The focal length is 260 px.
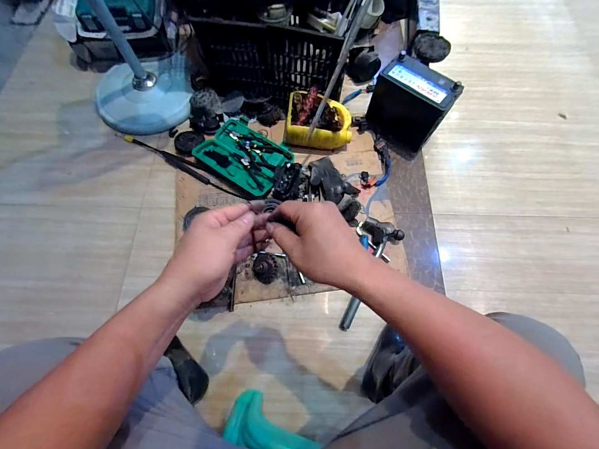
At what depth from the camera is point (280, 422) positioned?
0.667m

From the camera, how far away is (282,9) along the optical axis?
0.832 metres

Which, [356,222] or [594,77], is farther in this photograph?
[594,77]

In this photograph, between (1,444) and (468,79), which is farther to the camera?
(468,79)

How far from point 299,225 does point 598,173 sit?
1.184 metres

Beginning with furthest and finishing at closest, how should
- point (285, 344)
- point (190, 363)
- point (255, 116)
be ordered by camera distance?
1. point (255, 116)
2. point (285, 344)
3. point (190, 363)

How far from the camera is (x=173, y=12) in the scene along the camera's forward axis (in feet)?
3.692

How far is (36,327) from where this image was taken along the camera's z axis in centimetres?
75.7

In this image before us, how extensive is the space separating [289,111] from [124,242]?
0.676m

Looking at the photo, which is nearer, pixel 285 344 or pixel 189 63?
pixel 285 344

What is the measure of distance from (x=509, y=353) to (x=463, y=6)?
1.694 meters

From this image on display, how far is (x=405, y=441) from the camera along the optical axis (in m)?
0.309

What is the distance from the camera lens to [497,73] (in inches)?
43.61

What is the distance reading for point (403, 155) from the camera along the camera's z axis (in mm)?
932

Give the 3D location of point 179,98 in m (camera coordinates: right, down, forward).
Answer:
(-0.449, -0.472, 0.992)

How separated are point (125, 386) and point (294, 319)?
0.550 metres

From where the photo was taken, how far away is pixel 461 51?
3.755ft

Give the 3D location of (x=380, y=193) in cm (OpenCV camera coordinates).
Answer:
(26.8, -10.2, 88.0)

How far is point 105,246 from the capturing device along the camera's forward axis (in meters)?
0.833

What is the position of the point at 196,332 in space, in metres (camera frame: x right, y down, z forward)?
(-0.285, 0.298, 0.730)

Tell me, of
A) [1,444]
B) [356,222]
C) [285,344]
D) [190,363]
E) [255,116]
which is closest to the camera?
[1,444]

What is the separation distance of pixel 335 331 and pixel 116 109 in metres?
1.098

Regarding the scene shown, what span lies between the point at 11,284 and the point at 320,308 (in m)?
0.910
